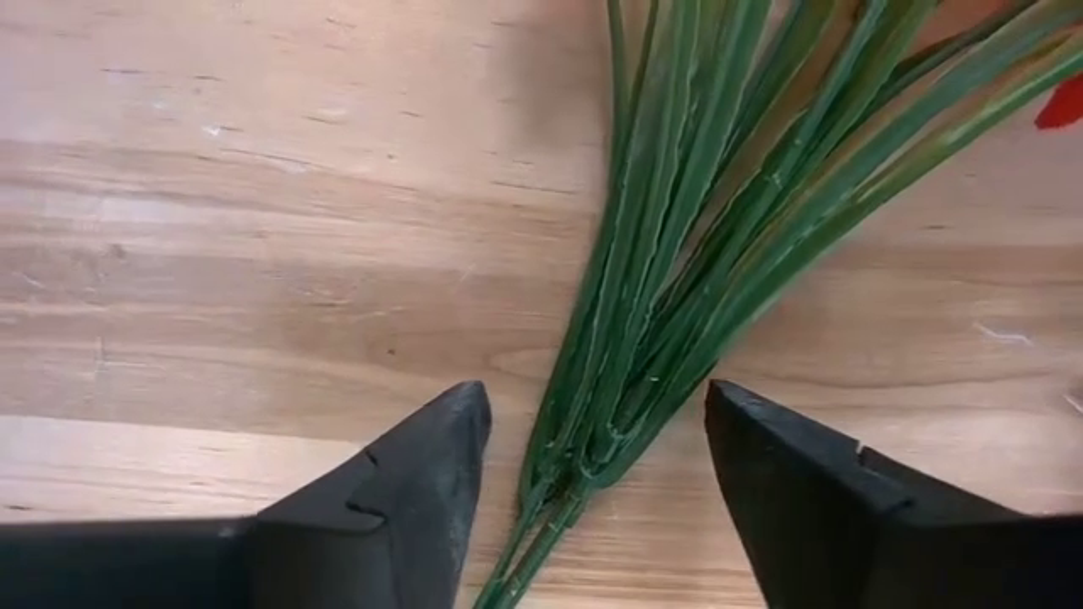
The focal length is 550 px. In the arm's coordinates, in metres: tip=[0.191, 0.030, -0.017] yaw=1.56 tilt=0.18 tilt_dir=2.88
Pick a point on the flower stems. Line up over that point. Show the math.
Flower stems: at (679, 322)
Spot straight below the gripper: (605, 398)
Error right in the image ≈ 0.011 m
Error up in the image ≈ 0.017 m
Image right, in the arm's axes = (cos(yaw), sin(yaw)) = (cos(1.56), sin(1.56)) = (0.011, 1.000)
Image up, in the arm's axes = (-sin(yaw), cos(yaw)) = (-1.000, 0.011)
Move = error right × image right + error up × image up = 0.011 × (0.011, 1.000) + 0.017 × (-1.000, 0.011) = (-0.017, 0.011) m
Target = tip + move = (0.191, 0.030) + (-0.017, 0.011) = (0.174, 0.041) m
Distance to move = √((-0.017)² + 0.011²) = 0.02025 m
Already lined up (within 0.02 m)? 0.02025 ≥ 0.02, so no
